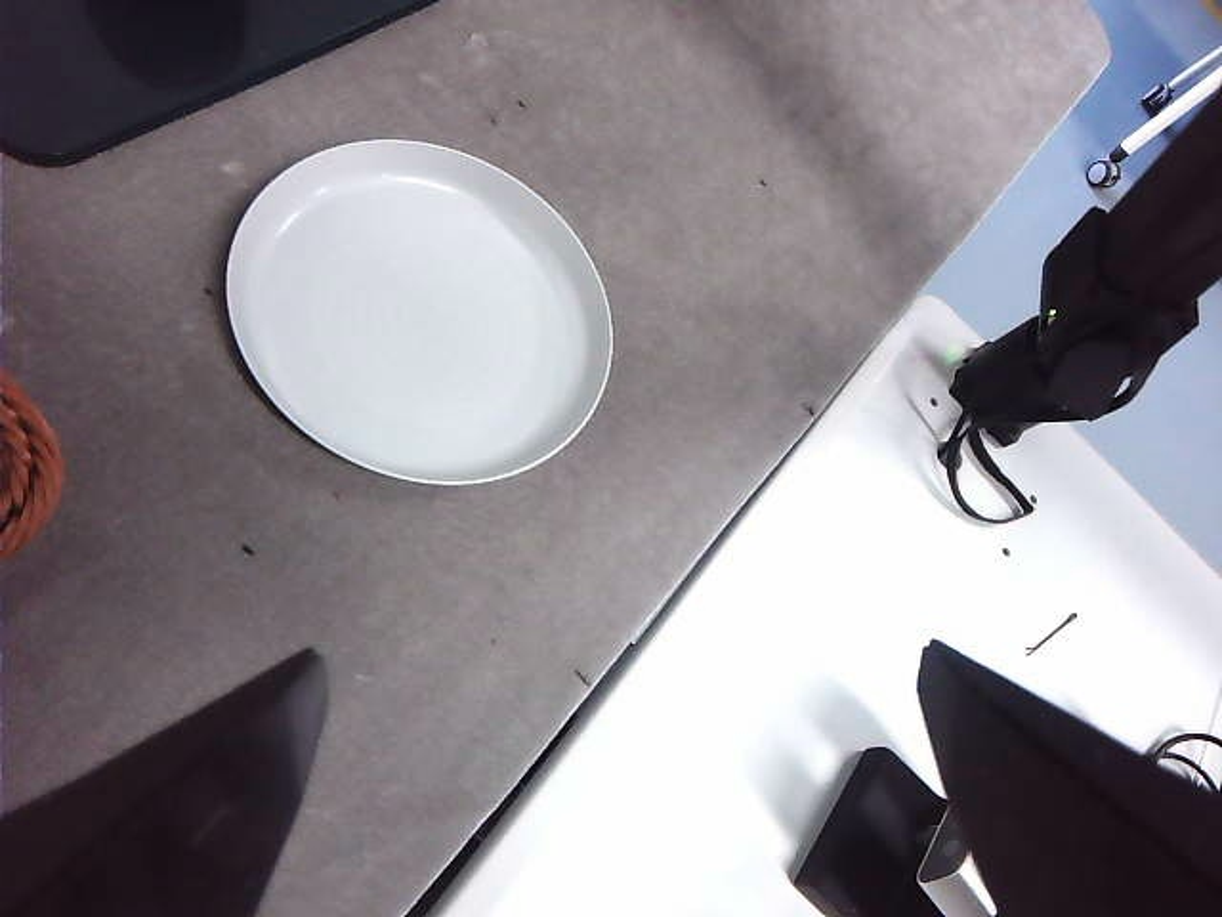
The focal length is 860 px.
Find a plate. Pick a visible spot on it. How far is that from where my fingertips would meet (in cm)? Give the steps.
Where the fingertips would meet: at (632, 667), depth ≈ 12.3 cm
Plate: at (422, 314), depth ≈ 43.6 cm
Ahead = object depth - fingertip depth = 43.6 - 12.3 = 31.3 cm
Right of the fingertips ≈ -10.3 cm
Down from the fingertips ≈ -10.3 cm
Distance = √(ahead² + right² + down²) = √(31.3² + (-10.3)² + (-10.3)²) = 34.5 cm
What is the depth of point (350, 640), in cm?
37.4
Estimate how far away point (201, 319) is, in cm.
39.4
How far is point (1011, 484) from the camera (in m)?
0.568
